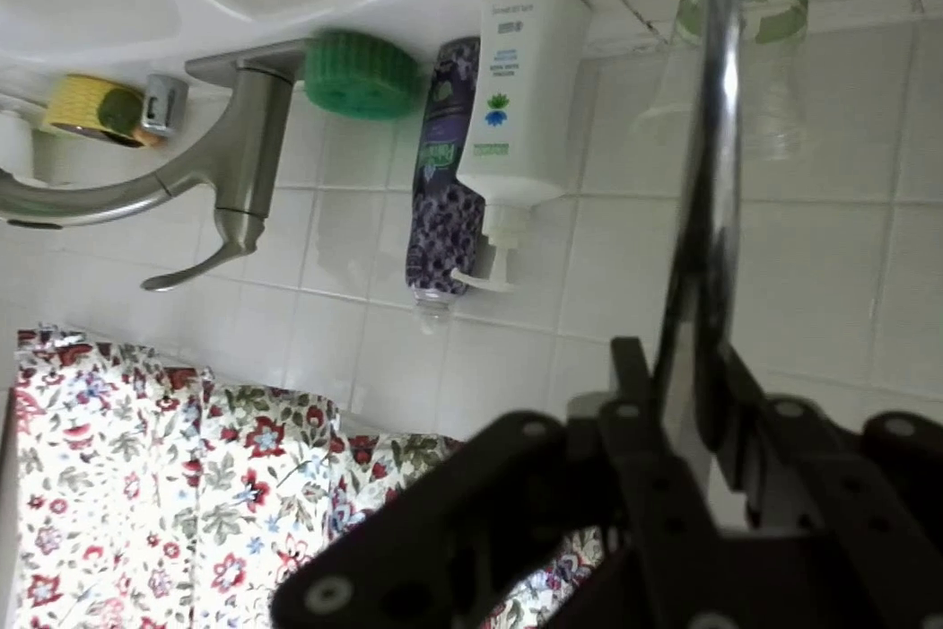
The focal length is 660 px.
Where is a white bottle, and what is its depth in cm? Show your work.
Pixel: (534, 17)
Edges: (469, 130), (566, 143)
Apparent size = sqrt((566 - 469)**2 + (143 - 130)**2) = 98 px
Physical size ~ 6.6 cm
Distance = focal length * physical size / apparent size = 660 * 6.6 / 98 = 44.4 cm
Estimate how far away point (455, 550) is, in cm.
9.4
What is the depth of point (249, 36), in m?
0.610
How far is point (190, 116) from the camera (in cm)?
81.6
